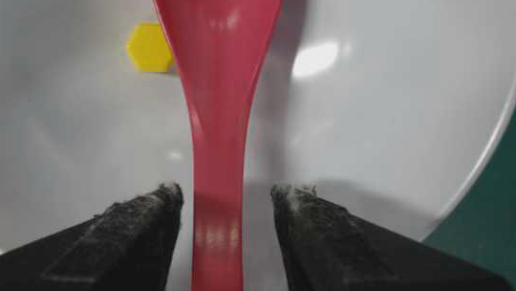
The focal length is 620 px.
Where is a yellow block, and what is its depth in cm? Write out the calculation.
Pixel: (148, 48)
Edges: (137, 24), (158, 72)
Span in pixels = sqrt((158 - 137)^2 + (72 - 24)^2) = 52 px
True span: about 1.5 cm
Distance from the camera = focal length * true span / span in pixels = 620 * 1.5 / 52 = 17.9 cm
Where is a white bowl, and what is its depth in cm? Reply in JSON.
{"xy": [395, 78], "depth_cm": 17.2}
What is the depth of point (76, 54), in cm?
18.2
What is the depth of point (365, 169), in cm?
17.1
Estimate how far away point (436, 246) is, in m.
0.22
